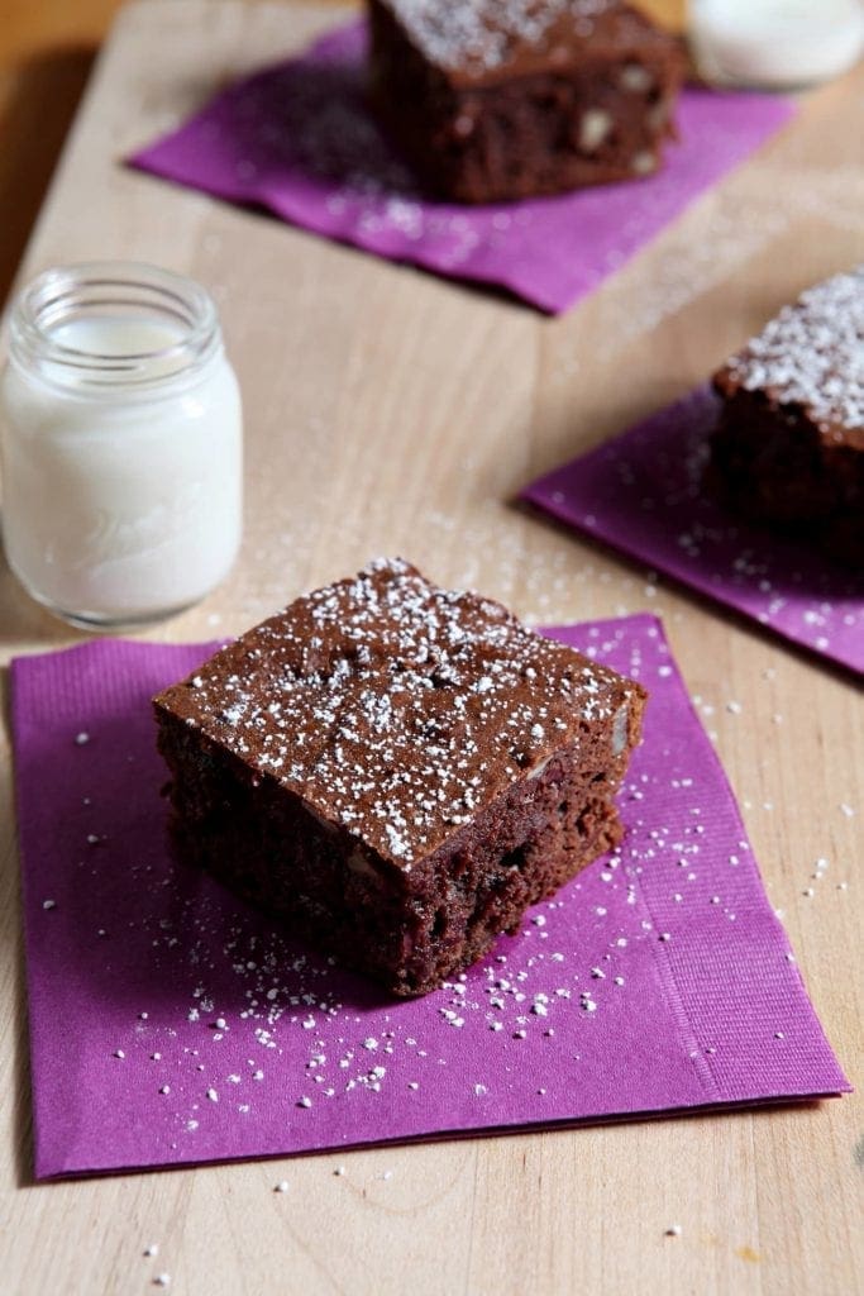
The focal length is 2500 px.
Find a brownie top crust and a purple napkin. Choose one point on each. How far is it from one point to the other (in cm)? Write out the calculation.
Brownie top crust: at (396, 706), depth ~ 40.4 cm
Purple napkin: at (318, 1030), depth ~ 39.1 cm
Offset in the image plane ~ 5.2 cm
Depth offset = 40.4 - 39.1 = 1.3 cm
Total distance = sqrt(offset in the image plane**2 + depth offset**2) = sqrt(5.2**2 + 1.3**2) = 5.4 cm
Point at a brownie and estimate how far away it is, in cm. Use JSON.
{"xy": [395, 768], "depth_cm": 39.3}
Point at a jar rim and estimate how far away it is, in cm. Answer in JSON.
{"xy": [103, 300], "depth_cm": 46.3}
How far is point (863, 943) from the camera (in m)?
0.410
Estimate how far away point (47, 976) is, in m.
0.397
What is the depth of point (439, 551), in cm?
49.2
